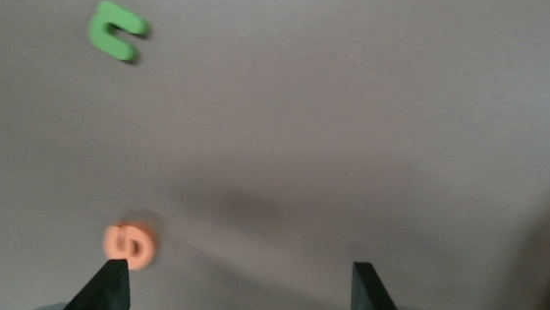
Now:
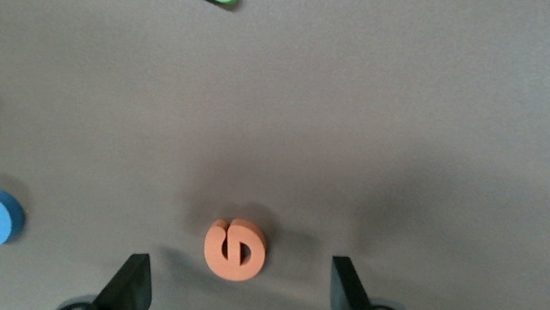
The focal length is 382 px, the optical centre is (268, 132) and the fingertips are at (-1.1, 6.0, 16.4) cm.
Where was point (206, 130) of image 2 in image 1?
[112, 152]
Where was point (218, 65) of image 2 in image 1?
[121, 104]
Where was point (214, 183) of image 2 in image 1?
[116, 193]
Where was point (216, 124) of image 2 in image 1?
[120, 148]
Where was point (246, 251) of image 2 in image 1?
[138, 246]
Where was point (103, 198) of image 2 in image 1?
[32, 200]
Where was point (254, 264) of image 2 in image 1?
[143, 255]
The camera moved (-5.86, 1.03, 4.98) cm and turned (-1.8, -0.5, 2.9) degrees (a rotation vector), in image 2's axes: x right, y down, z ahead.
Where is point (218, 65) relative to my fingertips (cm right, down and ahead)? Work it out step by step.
Match in image 1: (121, 104)
Lens distortion: small
Corrected for the turn = (121, 104) rotated by (1.8, 0.5, -2.9) degrees = (123, 99)
Disparity in x = 123 - 218 = -95 px
Pixels from centre = 123 - 268 = -145 px
Depth = (focal length * move right - pixels from centre * move ahead) / disparity = (382 * (-5.86) - (-145) * 4.98) / (-95) = (-2238.52 - (-722.1)) / (-95) = -1516.42 / (-95) = 16.0 cm
Right of the camera = (x - centre x) * depth / focal length = (218 - 268) * 16.0 / 382 = -2.1 cm
Down from the camera = (y - centre y) * depth / focal length = (65 - 132) * 16.0 / 382 = -2.8 cm
Offset = (right, down, depth) - fingertips = (-2.1, -2.8, 16.0) - (-1.1, 6.0, 16.4) = (-1.0, -8.8, -0.4) cm
Between the fingers? no
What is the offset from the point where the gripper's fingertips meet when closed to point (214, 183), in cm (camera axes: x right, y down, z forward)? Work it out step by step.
Match in image 1: (116, 193)
Lens distortion: small
Corrected for the turn = (116, 193) rotated by (1.8, 0.5, -2.9) degrees = (124, 188)
Disparity in x = 124 - 214 = -90 px
Pixels from centre = 124 - 268 = -144 px
Depth = (focal length * move right - pixels from centre * move ahead) / disparity = (382 * (-5.86) - (-144) * 4.98) / (-90) = (-2238.52 - (-717.12)) / (-90) = -1521.4 / (-90) = 16.9 cm
Right of the camera = (x - centre x) * depth / focal length = (214 - 268) * 16.9 / 382 = -2.4 cm
Down from the camera = (y - centre y) * depth / focal length = (183 - 132) * 16.9 / 382 = 2.3 cm
Offset = (right, down, depth) - fingertips = (-2.4, 2.3, 16.9) - (-1.1, 6.0, 16.4) = (-1.3, -3.7, 0.5) cm
Between the fingers? no
